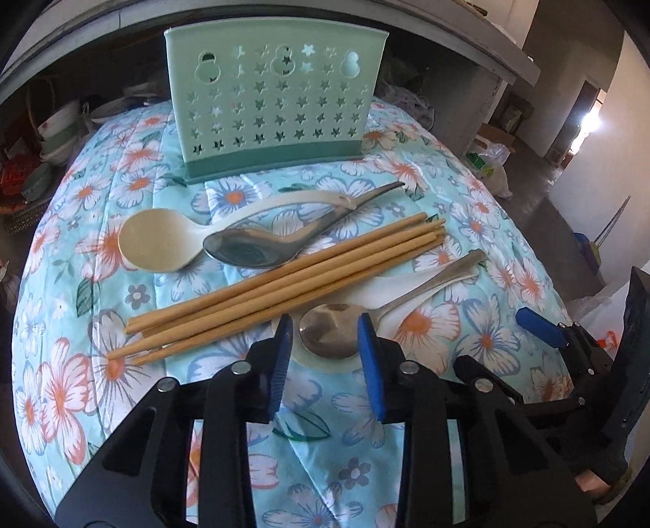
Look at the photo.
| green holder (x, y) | (280,101) |
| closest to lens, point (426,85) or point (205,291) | Point (205,291) |
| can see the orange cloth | 0 |
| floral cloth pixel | (468,339) |
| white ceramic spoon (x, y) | (390,286) |
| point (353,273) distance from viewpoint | 6.2 inches |
